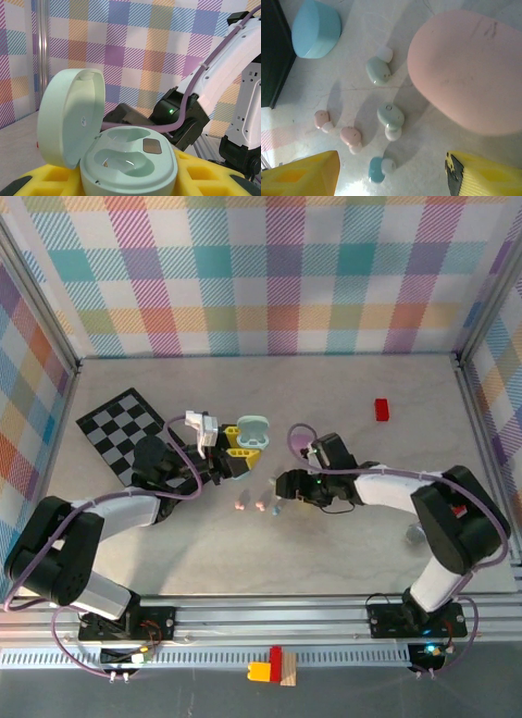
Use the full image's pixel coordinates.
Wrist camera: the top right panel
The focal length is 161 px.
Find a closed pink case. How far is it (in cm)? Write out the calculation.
Position in the image: (469, 69)
Endpoints: (464, 11), (464, 127)
Span in pixels = 127 - 11 = 116 px
Physical span ≈ 4.7 cm
Distance = focal length · physical span / span in pixels = 161 · 4.7 / 116 = 6.5 cm
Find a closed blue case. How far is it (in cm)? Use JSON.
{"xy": [316, 28], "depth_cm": 13.3}
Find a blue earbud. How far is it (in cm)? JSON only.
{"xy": [377, 169], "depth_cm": 12.7}
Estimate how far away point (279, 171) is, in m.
0.067
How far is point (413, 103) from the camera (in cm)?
11.1
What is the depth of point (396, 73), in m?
0.117
